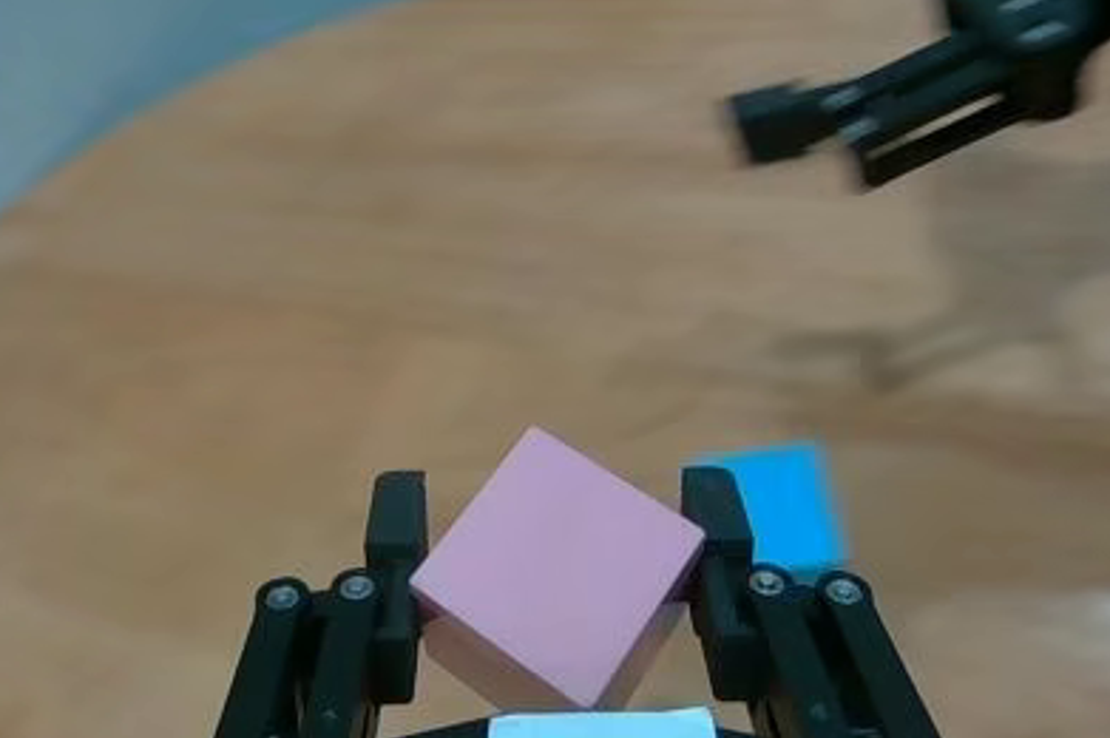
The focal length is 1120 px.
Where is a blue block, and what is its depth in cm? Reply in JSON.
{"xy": [784, 486], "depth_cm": 24.5}
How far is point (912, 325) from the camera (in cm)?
33.8
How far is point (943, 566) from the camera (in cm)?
28.3
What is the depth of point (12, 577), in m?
0.36
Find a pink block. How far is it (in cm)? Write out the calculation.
Location: (549, 586)
Edges: (483, 694), (622, 479)
Size in the image = sqrt((622 - 483)^2 + (694 - 479)^2) = 256 px
Physical size: about 3.8 cm
Distance = focal length * physical size / size in the image = 1120 * 3.8 / 256 = 16.6 cm
